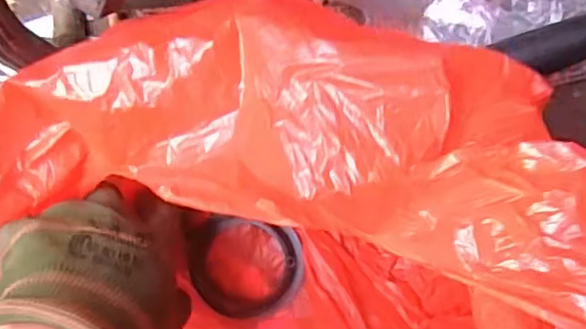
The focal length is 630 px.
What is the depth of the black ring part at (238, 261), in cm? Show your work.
Edges: (187, 268), (303, 268)
Real size: about 7.9 cm
Size in the image = 303 - 187 = 116 px
Distance = focal length * real size / size in the image = 630 * 7.9 / 116 = 42.9 cm
